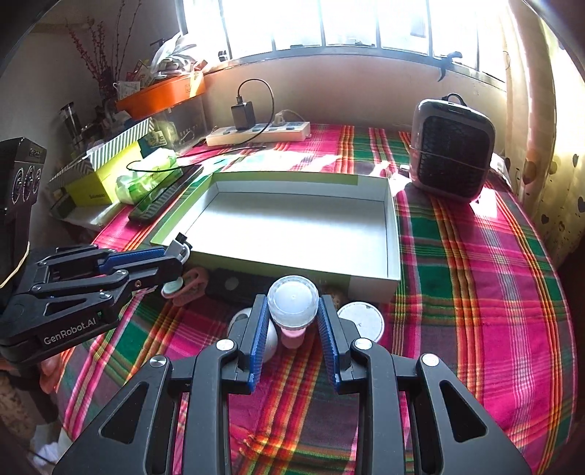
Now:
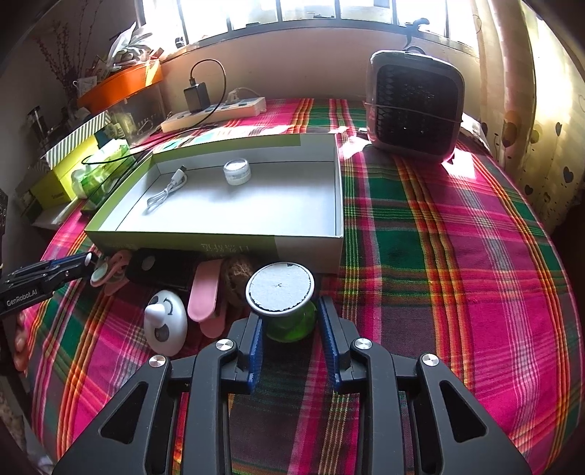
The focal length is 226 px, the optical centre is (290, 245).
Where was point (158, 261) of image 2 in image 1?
[243, 282]
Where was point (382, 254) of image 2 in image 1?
[423, 285]
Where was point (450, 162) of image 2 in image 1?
[477, 201]
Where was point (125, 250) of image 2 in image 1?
[201, 268]
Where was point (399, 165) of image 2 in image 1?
[434, 205]
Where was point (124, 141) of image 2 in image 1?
[171, 152]
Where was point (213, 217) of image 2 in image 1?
[283, 244]
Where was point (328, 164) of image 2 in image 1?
[379, 203]
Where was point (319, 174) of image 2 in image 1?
[371, 213]
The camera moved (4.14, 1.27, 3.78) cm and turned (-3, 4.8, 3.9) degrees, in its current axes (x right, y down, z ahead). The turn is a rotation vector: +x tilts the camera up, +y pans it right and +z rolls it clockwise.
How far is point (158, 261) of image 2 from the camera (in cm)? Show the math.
In image 1: (243, 282)
Lens distortion: too large to triangulate
Depth by eye ≈ 13.9 cm
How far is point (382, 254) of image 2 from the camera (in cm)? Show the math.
In image 1: (423, 285)
Lens distortion: too large to triangulate
Depth by eye ≈ 15.1 cm
